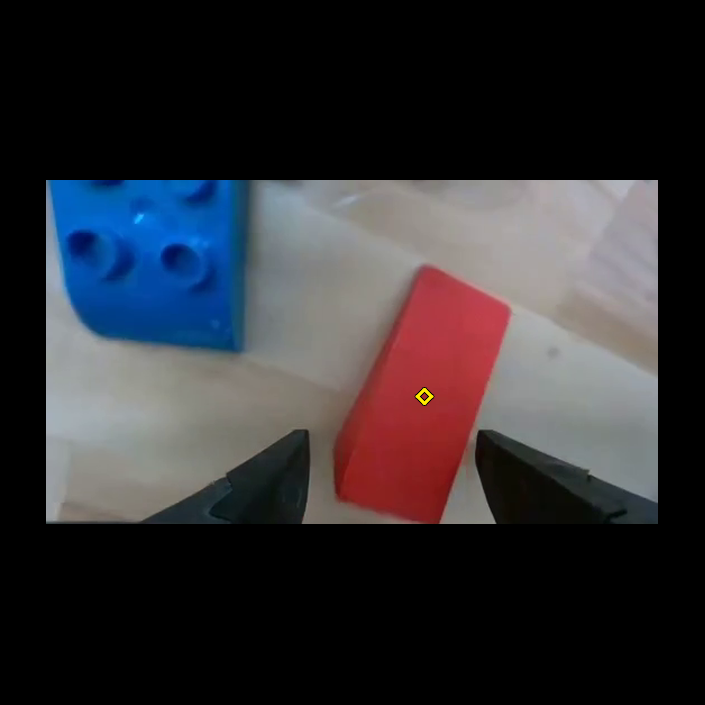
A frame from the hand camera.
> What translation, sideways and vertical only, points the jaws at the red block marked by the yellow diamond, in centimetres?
0.5 centimetres right and 1.9 centimetres up
